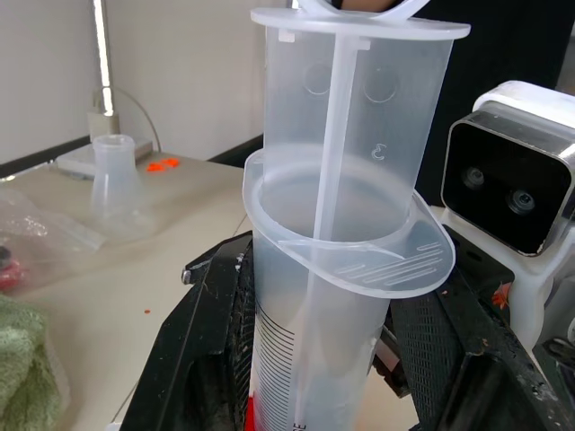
From where this photo was taken, how far away is the point at column 431, row 48 (m)? Roughly is fine.
Answer: 0.06 m.
The point at column 287, row 321 vs the point at column 119, row 248: is the first one farther from the camera?
Answer: No.
Would you say the point at column 331, row 13 sits under 0.03 m away from the camera?
Answer: No.
camera to the point at column 314, row 366 distance pls
I need it in m. Roughly is fine.
Answer: 0.09 m.
What's the camera's distance to the point at column 323, row 141 (m)? Roughly is fine.
Answer: 0.07 m.
